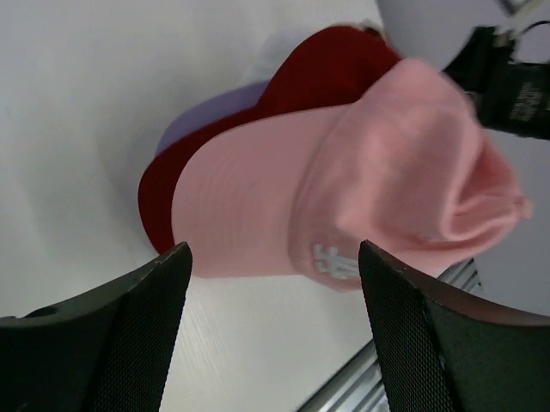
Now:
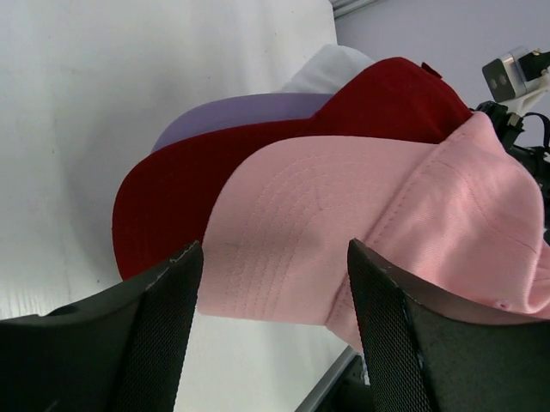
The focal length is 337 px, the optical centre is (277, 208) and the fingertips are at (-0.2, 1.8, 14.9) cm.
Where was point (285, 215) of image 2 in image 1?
[226, 196]
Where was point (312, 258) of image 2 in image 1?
[258, 226]
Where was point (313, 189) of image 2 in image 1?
[243, 170]
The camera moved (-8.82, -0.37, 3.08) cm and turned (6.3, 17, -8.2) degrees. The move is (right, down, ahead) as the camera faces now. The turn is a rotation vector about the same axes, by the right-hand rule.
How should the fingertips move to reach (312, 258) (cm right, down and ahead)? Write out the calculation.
Match in image 1: (258, 226)
Lens distortion: small
Without the rotation = (258, 226) rotated by (-6.3, -17, 8.2) degrees = (147, 255)
Shift in x = 147 - 312 = -165 px
Pixels from centre = 147 - 277 = -130 px
Depth = (focal length × move right - pixels from centre × move ahead) / shift = (337 × (-8.82) - (-130) × 3.08) / (-165) = (-2972.34 - (-400.4)) / (-165) = -2571.94 / (-165) = 15.6 cm
Right of the camera = (x - centre x) × depth / focal length = (312 - 277) × 15.6 / 337 = 1.6 cm
Down from the camera = (y - centre y) × depth / focal length = (258 - 208) × 15.6 / 337 = 2.3 cm
Offset = (right, down, depth) - fingertips = (1.6, 2.3, 15.6) - (-0.2, 1.8, 14.9) = (1.8, 0.5, 0.7) cm
Between the fingers? yes
